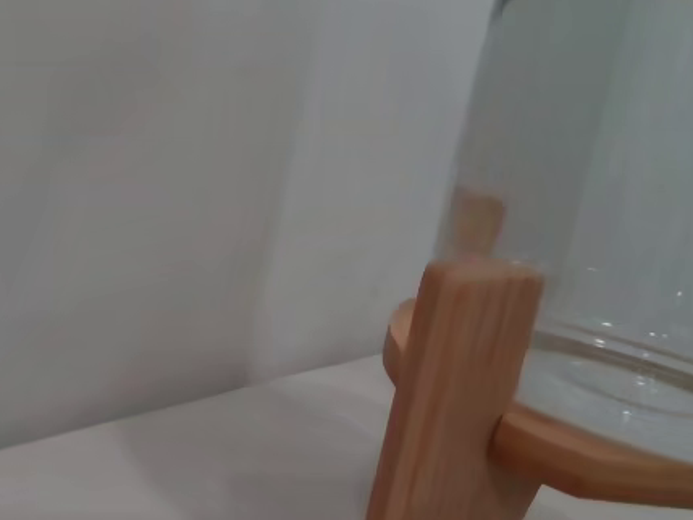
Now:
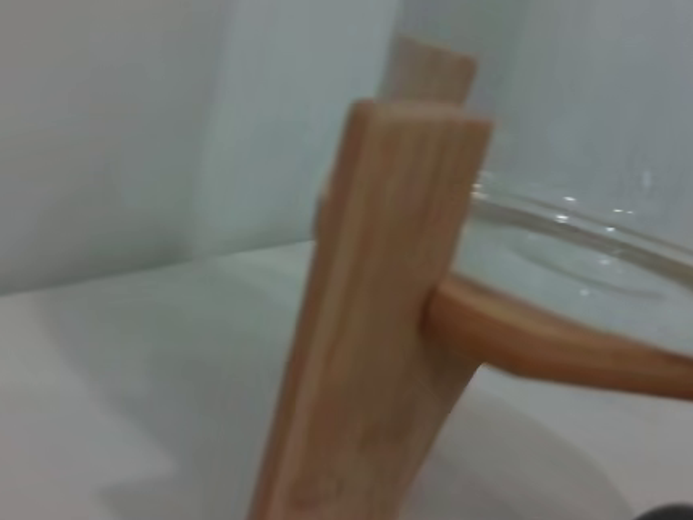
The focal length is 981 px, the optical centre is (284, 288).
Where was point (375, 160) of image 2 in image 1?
[446, 315]
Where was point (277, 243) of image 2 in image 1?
[328, 364]
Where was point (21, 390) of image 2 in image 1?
[113, 517]
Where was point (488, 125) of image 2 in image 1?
[541, 278]
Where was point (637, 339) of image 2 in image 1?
[683, 461]
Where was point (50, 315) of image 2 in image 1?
[130, 444]
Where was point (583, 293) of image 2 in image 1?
[631, 418]
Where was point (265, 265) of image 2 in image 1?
[319, 386]
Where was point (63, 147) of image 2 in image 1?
[142, 291]
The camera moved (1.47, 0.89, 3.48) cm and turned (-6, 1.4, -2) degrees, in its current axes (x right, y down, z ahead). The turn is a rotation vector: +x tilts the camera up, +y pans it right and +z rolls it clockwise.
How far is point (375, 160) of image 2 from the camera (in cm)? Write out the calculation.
In image 1: (446, 315)
Lens distortion: small
Corrected for the turn = (446, 315) rotated by (6, -1.4, 2) degrees = (423, 217)
Parallax in y = 217 - 160 = 57 px
Pixels from centre = 217 - 288 = -71 px
Depth = (focal length * move down - pixels from centre * move ahead) / parallax = (981 * 0.89 - (-71) * 3.48) / 57 = (873.09 - (-247.08)) / 57 = 1120.17 / 57 = 19.7 cm
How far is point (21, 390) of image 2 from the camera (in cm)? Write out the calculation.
In image 1: (113, 517)
Lens distortion: small
Corrected for the turn = (113, 517) rotated by (6, -1.4, 2) degrees = (86, 405)
Parallax in x = 86 - 21 = 65 px
Pixels from centre = 86 - 284 = -198 px
Depth = (focal length * move right - pixels from centre * move ahead) / parallax = (981 * 1.47 - (-198) * 3.48) / 65 = (1442.07 - (-689.04)) / 65 = 2131.11 / 65 = 32.8 cm
